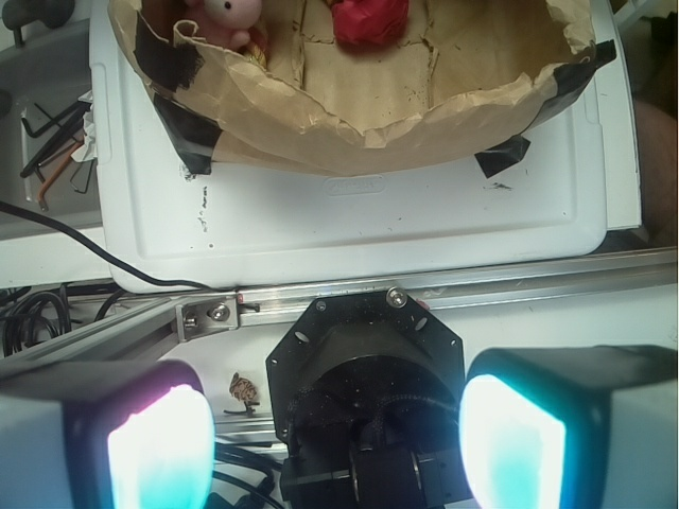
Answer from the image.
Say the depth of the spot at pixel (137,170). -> around 0.279m
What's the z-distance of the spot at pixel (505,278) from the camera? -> around 0.285m
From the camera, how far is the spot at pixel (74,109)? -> around 0.286m
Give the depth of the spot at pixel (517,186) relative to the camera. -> around 0.288m
